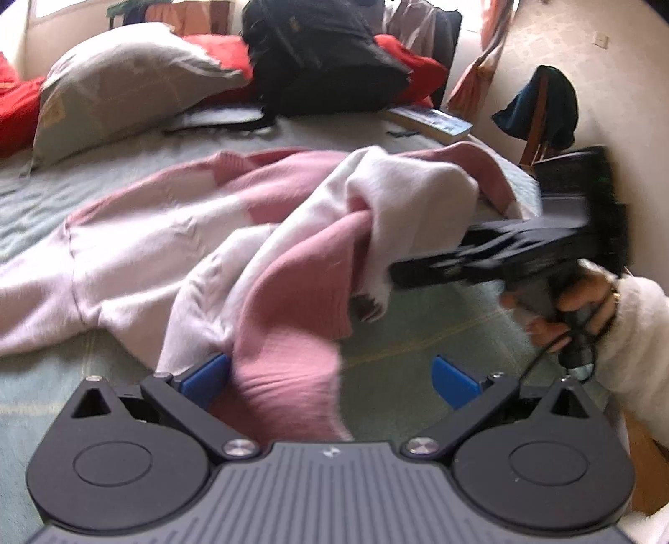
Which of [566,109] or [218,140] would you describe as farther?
[566,109]

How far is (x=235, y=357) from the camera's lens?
14.2 centimetres

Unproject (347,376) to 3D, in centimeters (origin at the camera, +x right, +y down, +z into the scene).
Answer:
(1.1, 6.1, 19.6)

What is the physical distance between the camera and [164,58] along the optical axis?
16.75 inches

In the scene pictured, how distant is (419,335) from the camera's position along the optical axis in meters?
0.231

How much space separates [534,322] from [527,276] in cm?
7.6

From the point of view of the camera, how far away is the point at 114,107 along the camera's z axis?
0.391 m

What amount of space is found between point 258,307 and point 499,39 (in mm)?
2217

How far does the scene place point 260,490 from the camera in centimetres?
4.8

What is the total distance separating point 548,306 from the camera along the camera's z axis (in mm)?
196

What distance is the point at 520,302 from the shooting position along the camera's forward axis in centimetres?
20.6

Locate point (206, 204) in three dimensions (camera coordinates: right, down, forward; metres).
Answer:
(-0.113, -0.071, 0.262)

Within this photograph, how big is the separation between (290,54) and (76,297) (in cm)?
53.6

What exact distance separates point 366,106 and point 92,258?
67.2 cm

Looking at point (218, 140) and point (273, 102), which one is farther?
point (273, 102)

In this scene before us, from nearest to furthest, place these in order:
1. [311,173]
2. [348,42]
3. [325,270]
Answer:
1. [325,270]
2. [311,173]
3. [348,42]

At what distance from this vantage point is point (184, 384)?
95mm

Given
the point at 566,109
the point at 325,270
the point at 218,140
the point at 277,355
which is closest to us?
the point at 277,355

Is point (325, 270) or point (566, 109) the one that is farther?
point (566, 109)

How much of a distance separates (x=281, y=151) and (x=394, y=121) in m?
0.461

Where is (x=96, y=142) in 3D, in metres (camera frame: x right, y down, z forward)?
(-0.418, -0.249, 0.396)

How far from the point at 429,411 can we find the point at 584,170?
0.660 ft

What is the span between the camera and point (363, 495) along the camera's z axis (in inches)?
1.85
